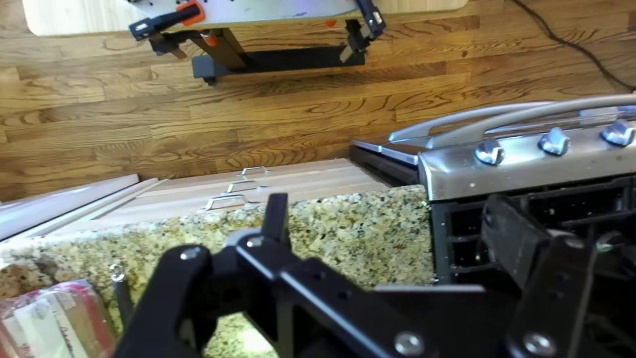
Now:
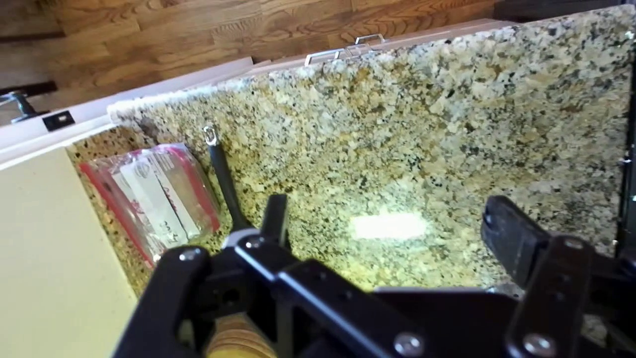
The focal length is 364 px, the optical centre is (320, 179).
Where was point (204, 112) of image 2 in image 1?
[113, 250]
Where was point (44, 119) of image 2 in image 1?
out of view
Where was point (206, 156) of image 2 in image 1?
[109, 291]
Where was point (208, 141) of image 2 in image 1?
[114, 277]
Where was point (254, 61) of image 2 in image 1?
[140, 179]
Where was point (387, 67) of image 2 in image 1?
hidden
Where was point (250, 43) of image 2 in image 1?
[137, 162]
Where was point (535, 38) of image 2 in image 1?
[373, 202]
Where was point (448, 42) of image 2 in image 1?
[319, 201]
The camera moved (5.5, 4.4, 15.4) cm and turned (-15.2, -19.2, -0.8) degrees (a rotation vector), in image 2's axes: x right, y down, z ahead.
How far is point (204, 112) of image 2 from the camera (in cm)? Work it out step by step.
Match in image 1: (113, 250)
Lens distortion: small
With the camera's turn undone = (113, 250) rotated by (15.2, 19.2, 0.8) degrees = (255, 147)
Shift in x = 255 - 204 = 51 px
Pixels from centre = 255 - 320 = -65 px
Depth = (focal length × move right - pixels from centre × move ahead) / shift = (364 × 5.5 - (-65) × 15.4) / 51 = (2002 - (-1001)) / 51 = 3003 / 51 = 58.9 cm
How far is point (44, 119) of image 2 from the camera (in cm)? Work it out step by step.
Match in image 1: out of view, so can't triangulate
Depth by eye ≈ 67.3 cm
